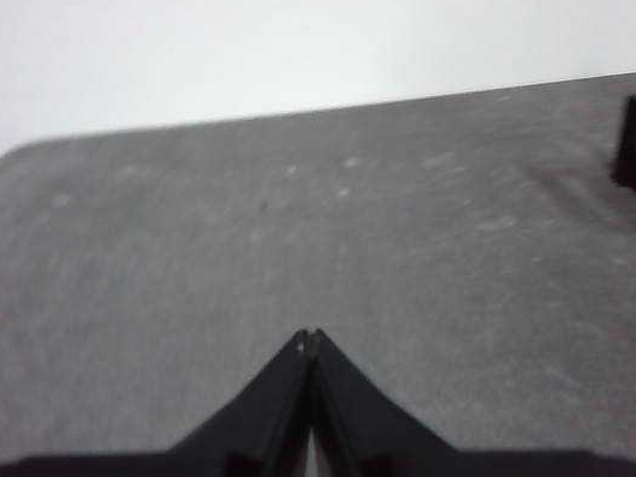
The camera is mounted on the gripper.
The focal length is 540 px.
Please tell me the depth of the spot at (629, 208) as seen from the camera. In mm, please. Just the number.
451
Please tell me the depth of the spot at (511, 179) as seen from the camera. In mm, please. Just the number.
514
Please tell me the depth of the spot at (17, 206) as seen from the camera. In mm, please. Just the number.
555
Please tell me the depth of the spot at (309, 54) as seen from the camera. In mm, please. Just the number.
710
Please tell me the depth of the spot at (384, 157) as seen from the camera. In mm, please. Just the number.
583
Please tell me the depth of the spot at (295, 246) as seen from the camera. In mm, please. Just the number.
442
